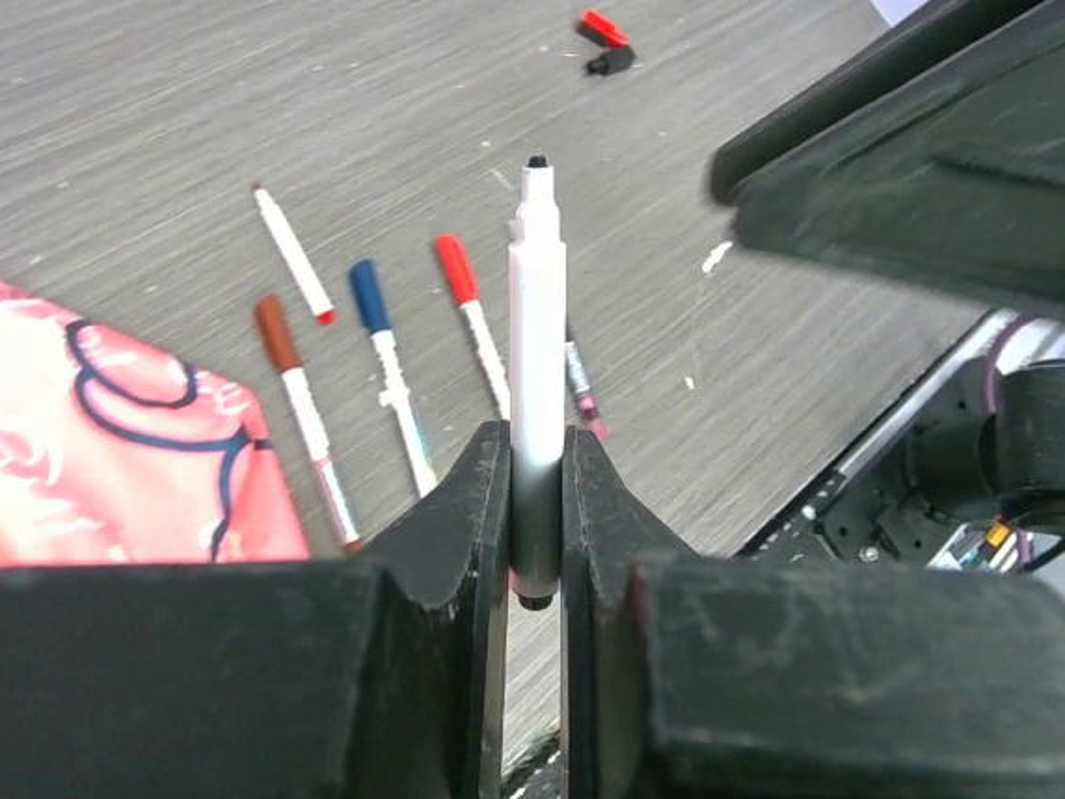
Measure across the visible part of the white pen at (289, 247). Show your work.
True size ~ 8.8 cm
Edge pixels: (255, 183), (330, 322)
Size in pixels = sqrt((330 - 255)**2 + (322 - 183)**2) = 158 px
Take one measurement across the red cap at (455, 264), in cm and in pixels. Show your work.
True size ~ 4.0 cm
Edge pixels: (445, 235), (469, 300)
Size in pixels = sqrt((469 - 445)**2 + (300 - 235)**2) = 69 px
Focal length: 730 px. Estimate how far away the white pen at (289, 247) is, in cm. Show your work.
Depth = focal length * true size / size in pixels = 730 * 8.8 / 158 = 40.7 cm
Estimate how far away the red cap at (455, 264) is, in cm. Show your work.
Depth = focal length * true size / size in pixels = 730 * 4.0 / 69 = 42.3 cm
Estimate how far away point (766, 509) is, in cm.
44.9
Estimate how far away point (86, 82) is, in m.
0.388
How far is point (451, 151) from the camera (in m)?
0.444
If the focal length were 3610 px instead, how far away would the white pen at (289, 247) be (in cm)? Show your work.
Depth = focal length * true size / size in pixels = 3610 * 8.8 / 158 = 201.1 cm
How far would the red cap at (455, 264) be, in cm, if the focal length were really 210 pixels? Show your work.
Depth = focal length * true size / size in pixels = 210 * 4.0 / 69 = 12.2 cm
